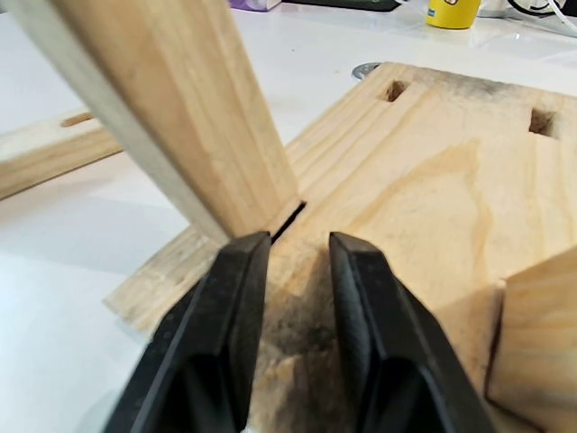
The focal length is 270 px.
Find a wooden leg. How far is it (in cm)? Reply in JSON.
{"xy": [160, 71], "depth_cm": 6.9}
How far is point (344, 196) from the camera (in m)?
0.12
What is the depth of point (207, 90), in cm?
8.0
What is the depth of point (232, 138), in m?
0.09
